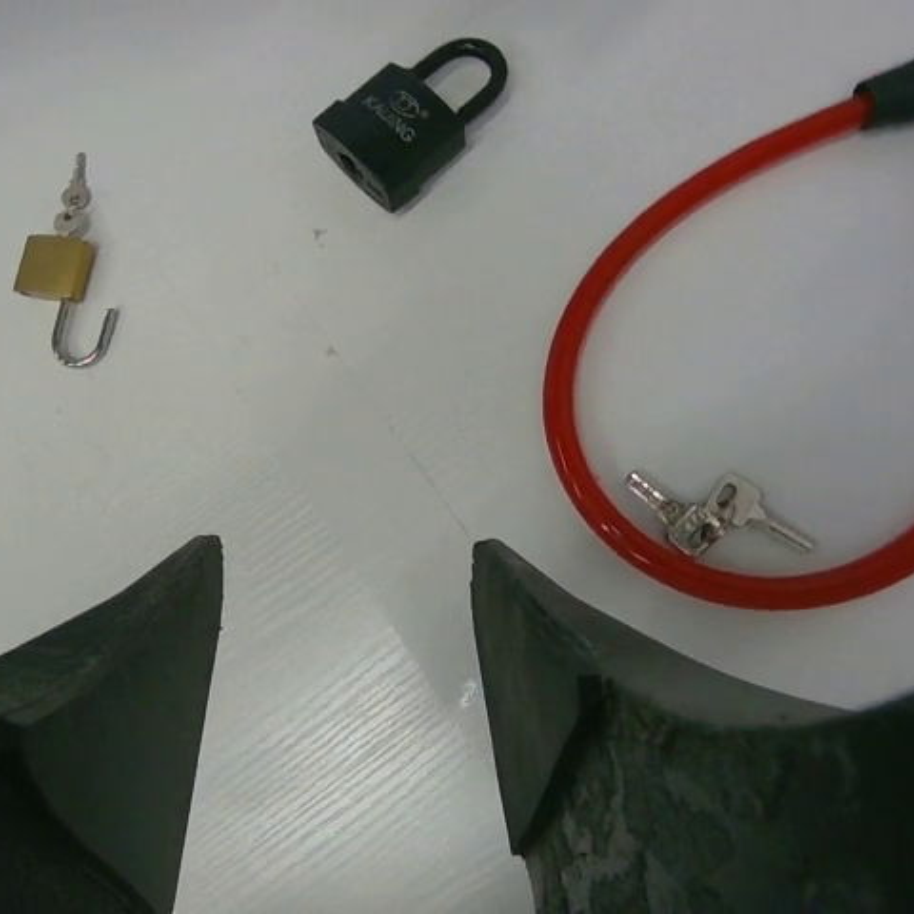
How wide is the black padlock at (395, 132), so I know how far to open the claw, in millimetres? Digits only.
52
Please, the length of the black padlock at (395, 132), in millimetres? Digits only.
89
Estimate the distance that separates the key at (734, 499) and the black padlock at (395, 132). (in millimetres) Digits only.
210
